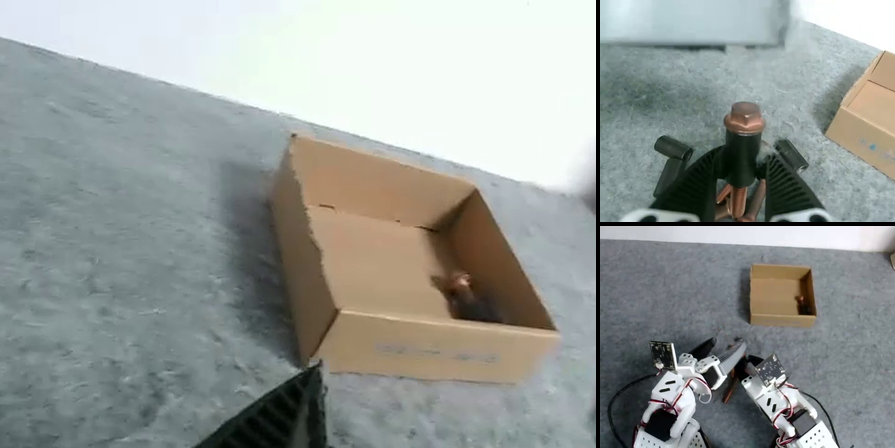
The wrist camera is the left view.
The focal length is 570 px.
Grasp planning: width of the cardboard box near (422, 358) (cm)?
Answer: Probably around 16.5 centimetres.
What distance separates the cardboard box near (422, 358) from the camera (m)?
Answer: 0.322 metres.
